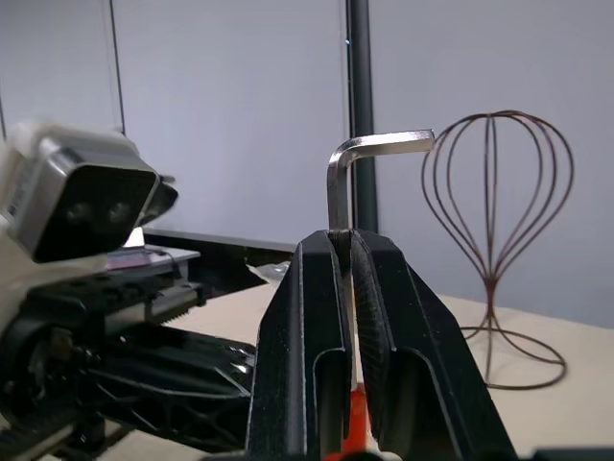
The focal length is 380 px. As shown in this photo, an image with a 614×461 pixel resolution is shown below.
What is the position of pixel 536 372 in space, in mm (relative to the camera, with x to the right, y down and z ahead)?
(254, 154, 406)

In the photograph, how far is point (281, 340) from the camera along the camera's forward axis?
64mm

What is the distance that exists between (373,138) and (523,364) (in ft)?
1.422

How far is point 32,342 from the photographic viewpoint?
0.109 m

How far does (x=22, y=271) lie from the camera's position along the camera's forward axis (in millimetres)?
117

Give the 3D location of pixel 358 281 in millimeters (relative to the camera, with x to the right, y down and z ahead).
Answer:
(12, 12, 84)

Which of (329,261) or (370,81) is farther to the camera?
(370,81)

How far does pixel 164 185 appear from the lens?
5.93 inches

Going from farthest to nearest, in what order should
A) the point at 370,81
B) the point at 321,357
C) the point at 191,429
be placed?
the point at 370,81
the point at 191,429
the point at 321,357

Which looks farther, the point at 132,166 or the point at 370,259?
the point at 132,166

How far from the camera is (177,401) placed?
9.9cm

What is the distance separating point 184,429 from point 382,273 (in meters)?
0.069

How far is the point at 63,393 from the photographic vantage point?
0.112 meters

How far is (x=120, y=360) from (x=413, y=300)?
88 millimetres

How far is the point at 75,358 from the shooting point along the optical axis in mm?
111

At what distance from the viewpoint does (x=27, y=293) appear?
117 mm

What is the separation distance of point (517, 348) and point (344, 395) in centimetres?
48.1

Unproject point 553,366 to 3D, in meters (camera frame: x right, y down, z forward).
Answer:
(0.278, 0.152, 0.415)

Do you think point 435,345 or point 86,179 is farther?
point 86,179

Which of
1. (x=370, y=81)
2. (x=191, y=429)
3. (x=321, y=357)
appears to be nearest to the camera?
(x=321, y=357)

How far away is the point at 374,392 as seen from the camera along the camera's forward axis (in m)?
0.068

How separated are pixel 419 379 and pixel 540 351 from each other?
0.488 m

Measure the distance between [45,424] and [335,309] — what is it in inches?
3.82
